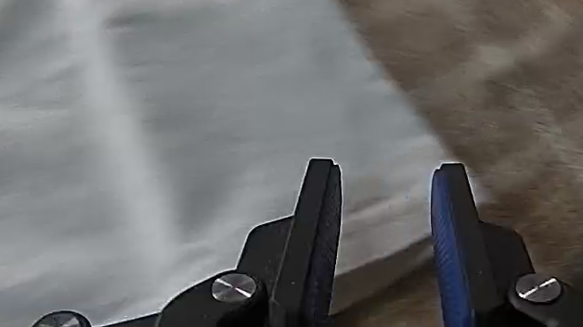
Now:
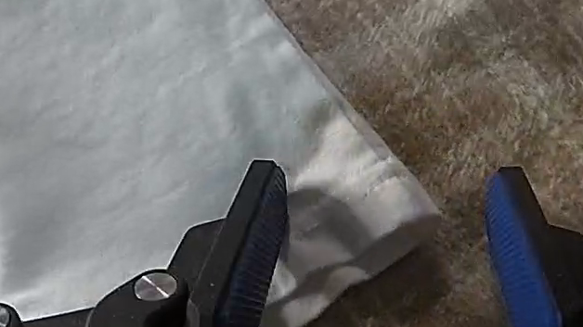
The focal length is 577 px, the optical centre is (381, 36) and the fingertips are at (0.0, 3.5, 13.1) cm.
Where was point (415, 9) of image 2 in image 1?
[470, 65]
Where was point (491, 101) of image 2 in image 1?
[521, 134]
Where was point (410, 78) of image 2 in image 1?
[465, 113]
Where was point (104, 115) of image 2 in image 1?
[250, 119]
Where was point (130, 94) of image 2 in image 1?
[270, 106]
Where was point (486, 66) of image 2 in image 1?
[518, 109]
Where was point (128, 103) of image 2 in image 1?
[269, 113]
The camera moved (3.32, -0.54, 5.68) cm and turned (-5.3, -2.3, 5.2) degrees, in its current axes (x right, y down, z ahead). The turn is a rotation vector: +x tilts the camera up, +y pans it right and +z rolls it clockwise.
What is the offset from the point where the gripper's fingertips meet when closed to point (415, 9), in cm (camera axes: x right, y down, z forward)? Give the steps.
Match in image 1: (470, 65)
Lens distortion: small
With the camera's turn undone = (470, 65) rotated by (5.3, 2.3, -5.2) degrees = (494, 2)
Parallax in x = 494 − 415 = 79 px
Pixels from centre = 494 − 381 = 113 px
Depth = (focal length × move right − pixels from centre × move ahead) ÷ parallax = (577 × 3.32 − 113 × 5.68) ÷ 79 = (1915.64 − 641.84) ÷ 79 = 1273.8 ÷ 79 = 16.1 cm
Right of the camera = (x − centre x) × depth ÷ focal length = (415 − 381) × 16.1 ÷ 577 = 0.9 cm
Down from the camera = (y − centre y) × depth ÷ focal length = (9 − 36) × 16.1 ÷ 577 = -0.8 cm
From the fingertips = (right, down, depth) − fingertips = (0.9, -0.8, 16.1) − (0.0, 3.5, 13.1) = (0.9, -4.3, 3.0) cm
Is that point where the fingertips would close? no
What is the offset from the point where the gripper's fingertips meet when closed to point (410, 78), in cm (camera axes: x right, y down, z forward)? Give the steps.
Match in image 1: (465, 113)
Lens distortion: small
With the camera's turn undone = (465, 113) rotated by (5.3, 2.3, -5.2) degrees = (492, 51)
Parallax in x = 492 − 410 = 82 px
Pixels from centre = 492 − 381 = 111 px
Depth = (focal length × move right − pixels from centre × move ahead) ÷ parallax = (577 × 3.32 − 111 × 5.68) ÷ 82 = (1915.64 − 630.48) ÷ 82 = 1285.16 ÷ 82 = 15.7 cm
Right of the camera = (x − centre x) × depth ÷ focal length = (410 − 381) × 15.7 ÷ 577 = 0.8 cm
Down from the camera = (y − centre y) × depth ÷ focal length = (78 − 36) × 15.7 ÷ 577 = 1.1 cm
From the fingertips = (right, down, depth) − fingertips = (0.8, 1.1, 15.7) − (0.0, 3.5, 13.1) = (0.8, -2.4, 2.6) cm
Is that point where the fingertips would close? no
